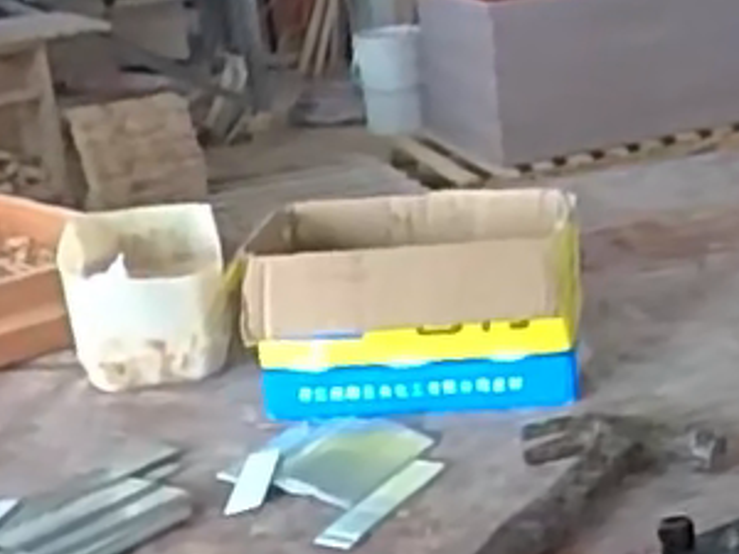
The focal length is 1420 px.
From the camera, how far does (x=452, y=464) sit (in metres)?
1.006

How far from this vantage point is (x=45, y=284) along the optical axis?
4.385 feet

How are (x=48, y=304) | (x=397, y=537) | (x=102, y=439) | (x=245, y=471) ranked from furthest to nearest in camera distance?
(x=48, y=304) → (x=102, y=439) → (x=245, y=471) → (x=397, y=537)

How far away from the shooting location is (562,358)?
1067 mm

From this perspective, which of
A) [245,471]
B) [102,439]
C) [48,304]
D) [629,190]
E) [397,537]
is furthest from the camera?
[629,190]

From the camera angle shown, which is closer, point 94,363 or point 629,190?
point 94,363

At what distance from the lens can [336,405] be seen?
1.113 m

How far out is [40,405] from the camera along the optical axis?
122.5 centimetres

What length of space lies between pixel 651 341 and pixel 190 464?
40.7 centimetres

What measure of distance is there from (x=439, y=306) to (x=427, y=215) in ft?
0.540

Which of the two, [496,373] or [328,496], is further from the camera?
[496,373]

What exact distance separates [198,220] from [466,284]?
0.396 m

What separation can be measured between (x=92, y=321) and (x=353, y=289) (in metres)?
0.268

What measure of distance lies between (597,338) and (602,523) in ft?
1.150

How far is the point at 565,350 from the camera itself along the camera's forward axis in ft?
3.452

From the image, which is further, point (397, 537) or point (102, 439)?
point (102, 439)

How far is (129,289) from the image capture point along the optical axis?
3.914ft

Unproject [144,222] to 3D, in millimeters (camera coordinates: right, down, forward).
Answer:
(-215, -52, 1367)

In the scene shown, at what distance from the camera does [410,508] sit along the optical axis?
0.950 meters

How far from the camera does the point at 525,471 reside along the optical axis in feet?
3.176

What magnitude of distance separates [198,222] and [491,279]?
406mm

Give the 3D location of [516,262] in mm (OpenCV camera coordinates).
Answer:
(107, -11, 1035)

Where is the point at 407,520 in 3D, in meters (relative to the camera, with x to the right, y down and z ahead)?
(0.025, 0.162, 0.938)
